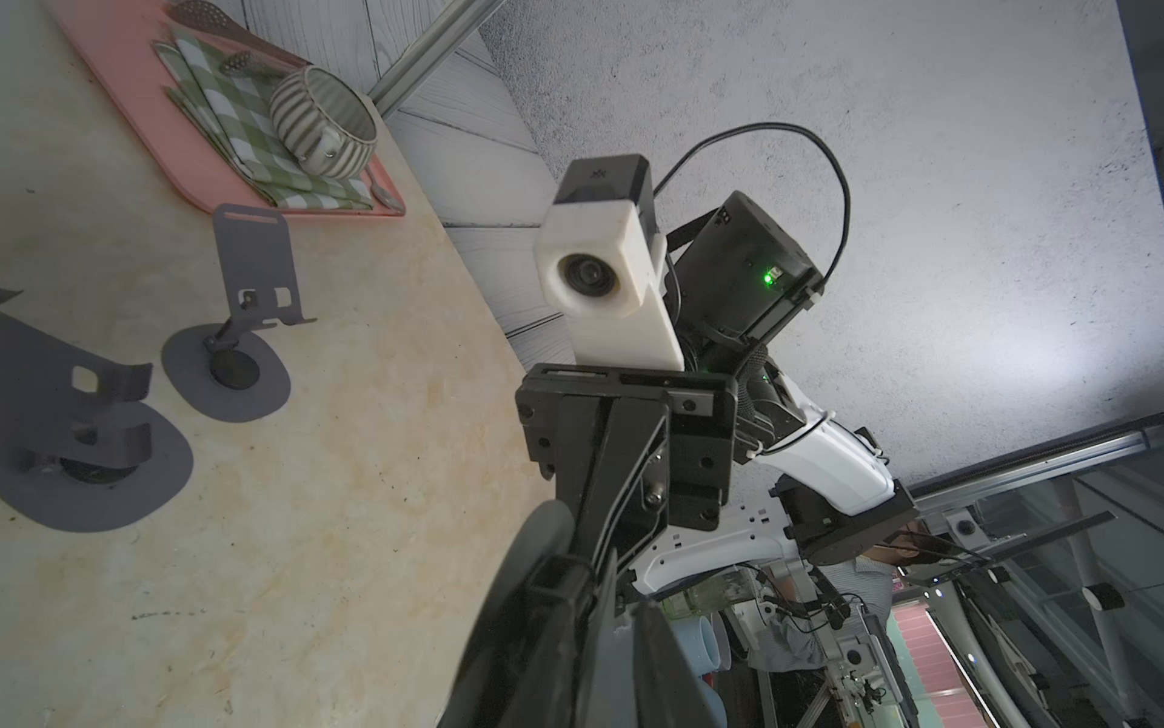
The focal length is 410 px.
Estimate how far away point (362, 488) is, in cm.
40.6
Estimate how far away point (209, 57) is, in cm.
42.8
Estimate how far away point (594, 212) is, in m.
0.12
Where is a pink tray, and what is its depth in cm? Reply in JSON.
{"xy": [111, 28], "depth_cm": 36.4}
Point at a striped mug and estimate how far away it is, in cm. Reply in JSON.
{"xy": [321, 117], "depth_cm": 43.8}
